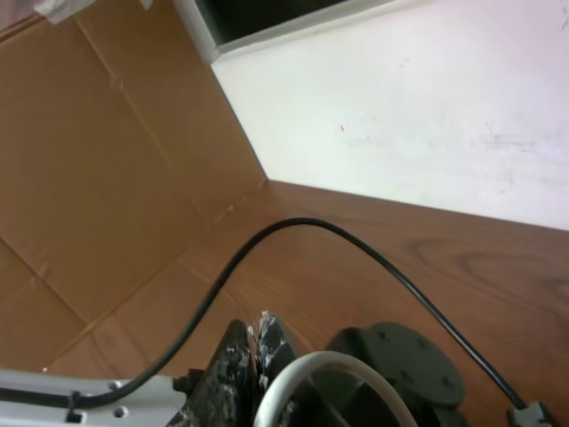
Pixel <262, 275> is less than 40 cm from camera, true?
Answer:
No
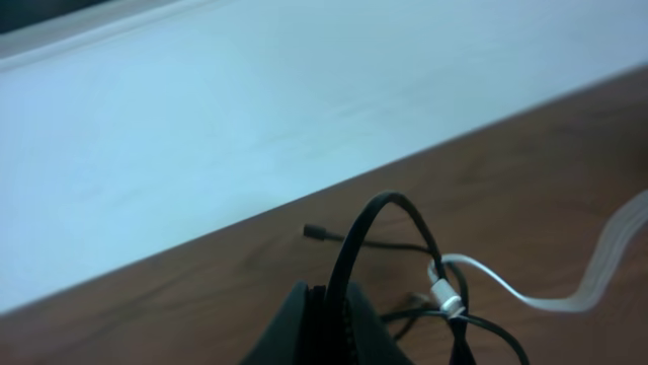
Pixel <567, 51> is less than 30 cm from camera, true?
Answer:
No
